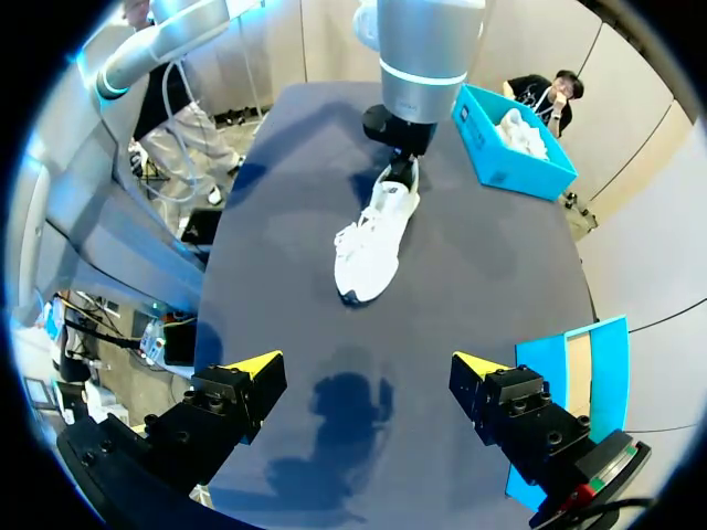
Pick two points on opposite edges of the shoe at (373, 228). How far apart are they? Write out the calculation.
True size ≈ 22.7 cm
Edges: (349, 303), (390, 180)
Size in pixels = sqrt((390 - 349)^2 + (303 - 180)^2) = 130 px
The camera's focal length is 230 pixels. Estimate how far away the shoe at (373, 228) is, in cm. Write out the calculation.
Depth = focal length * true size / size in pixels = 230 * 22.7 / 130 = 40.2 cm
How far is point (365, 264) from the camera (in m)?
0.37
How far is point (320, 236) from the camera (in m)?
0.45
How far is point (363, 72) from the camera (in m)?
1.43
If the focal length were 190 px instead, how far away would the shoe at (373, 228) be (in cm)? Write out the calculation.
Depth = focal length * true size / size in pixels = 190 * 22.7 / 130 = 33.2 cm
